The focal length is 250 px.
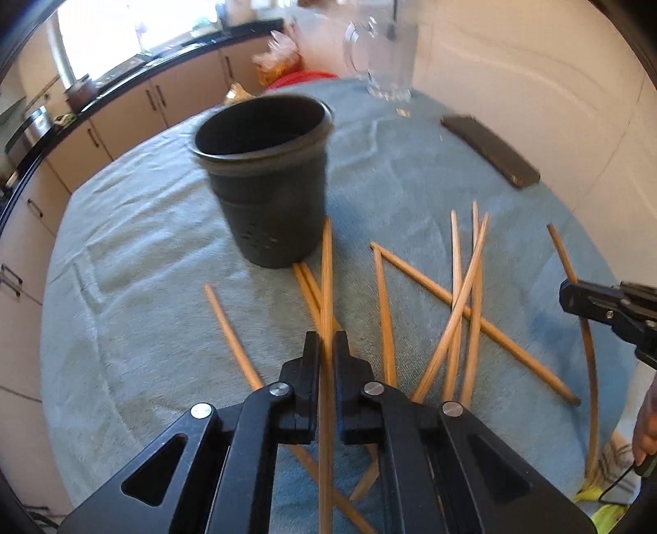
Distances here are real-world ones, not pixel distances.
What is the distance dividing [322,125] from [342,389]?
11.9cm

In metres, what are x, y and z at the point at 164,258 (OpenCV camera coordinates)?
(-0.144, -0.013, 0.191)

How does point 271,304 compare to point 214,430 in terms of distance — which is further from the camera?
point 271,304

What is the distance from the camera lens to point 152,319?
162 mm

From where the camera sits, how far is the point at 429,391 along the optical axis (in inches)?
5.35

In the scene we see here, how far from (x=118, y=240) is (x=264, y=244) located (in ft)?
0.634

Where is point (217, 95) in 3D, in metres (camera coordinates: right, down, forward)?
(-0.558, -0.908, 0.966)

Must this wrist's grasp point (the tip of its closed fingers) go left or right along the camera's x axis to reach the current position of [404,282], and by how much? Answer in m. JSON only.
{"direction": "right", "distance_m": 0.057}

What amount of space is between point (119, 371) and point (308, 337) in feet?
0.543

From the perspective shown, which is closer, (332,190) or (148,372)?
(148,372)

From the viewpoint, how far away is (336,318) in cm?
16.4

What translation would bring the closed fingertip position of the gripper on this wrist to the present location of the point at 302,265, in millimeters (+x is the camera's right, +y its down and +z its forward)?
(-17, -41, 52)

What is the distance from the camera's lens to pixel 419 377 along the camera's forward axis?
142 millimetres

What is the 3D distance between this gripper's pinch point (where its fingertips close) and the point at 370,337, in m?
0.040

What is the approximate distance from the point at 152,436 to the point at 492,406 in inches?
9.29

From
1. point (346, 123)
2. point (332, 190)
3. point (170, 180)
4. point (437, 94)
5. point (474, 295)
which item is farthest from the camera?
point (437, 94)

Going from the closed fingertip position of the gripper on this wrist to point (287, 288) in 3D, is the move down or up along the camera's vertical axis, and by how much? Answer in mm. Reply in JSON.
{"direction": "up", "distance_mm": 24}

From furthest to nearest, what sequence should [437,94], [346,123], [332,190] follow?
[437,94] > [346,123] > [332,190]

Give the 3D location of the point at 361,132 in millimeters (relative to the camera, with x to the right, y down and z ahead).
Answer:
(44, -177, 278)

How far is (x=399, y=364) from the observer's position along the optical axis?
0.147 metres

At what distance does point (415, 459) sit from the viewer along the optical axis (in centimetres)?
4.8

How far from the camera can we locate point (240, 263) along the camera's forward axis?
0.186 meters

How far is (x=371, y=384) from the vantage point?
0.080 metres

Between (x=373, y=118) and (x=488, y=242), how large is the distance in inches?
9.12

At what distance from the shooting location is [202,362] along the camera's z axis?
14.8 centimetres

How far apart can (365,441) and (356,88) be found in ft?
1.621

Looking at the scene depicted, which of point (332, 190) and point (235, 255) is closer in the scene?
point (235, 255)
